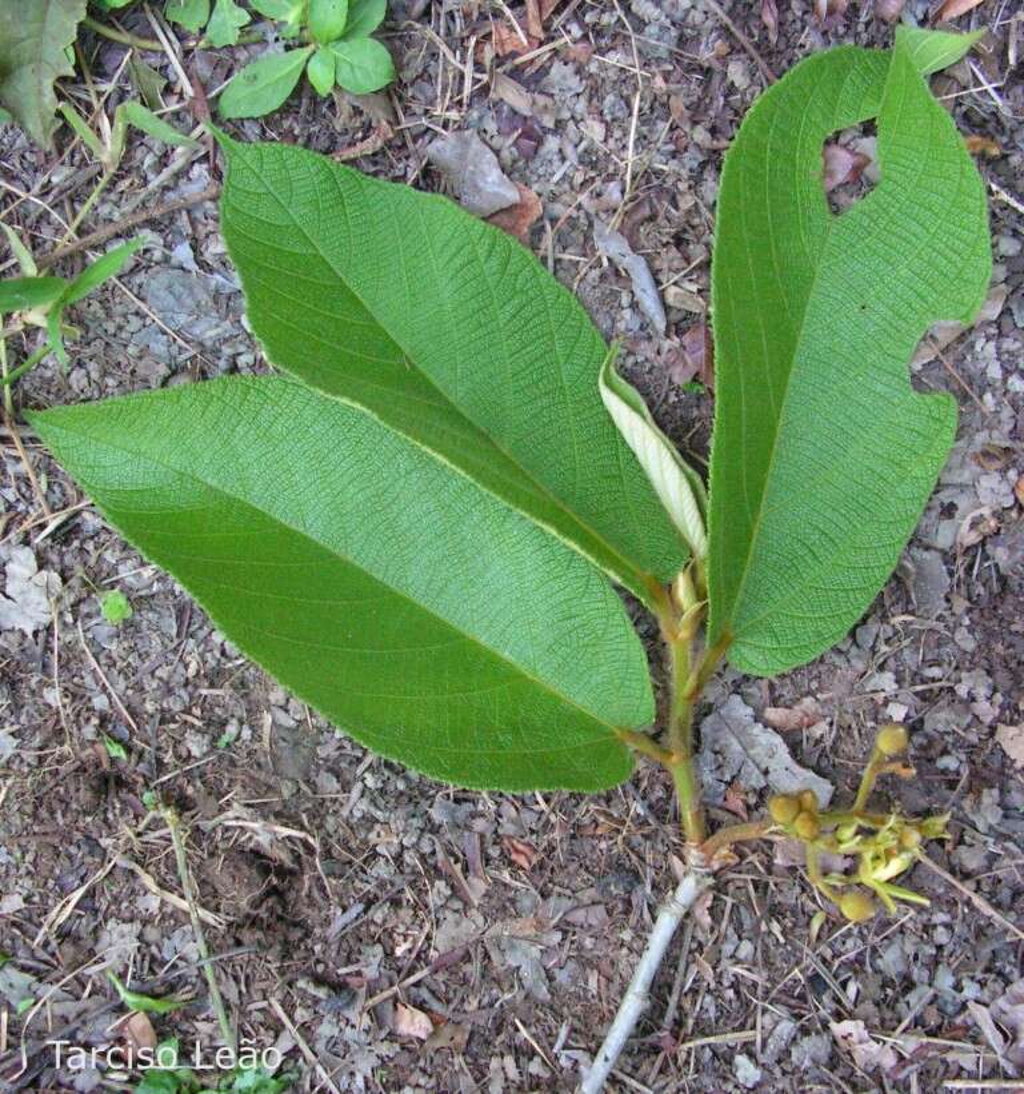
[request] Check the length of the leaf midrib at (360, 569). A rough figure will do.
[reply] 189mm
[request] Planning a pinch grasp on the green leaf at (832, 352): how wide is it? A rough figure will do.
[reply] 76mm
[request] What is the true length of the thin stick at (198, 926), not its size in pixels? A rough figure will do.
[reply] 84mm
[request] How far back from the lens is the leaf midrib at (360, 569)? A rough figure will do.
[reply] 524mm
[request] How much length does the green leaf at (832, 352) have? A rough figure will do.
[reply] 186mm
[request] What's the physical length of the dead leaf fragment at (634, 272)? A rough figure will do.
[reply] 41mm
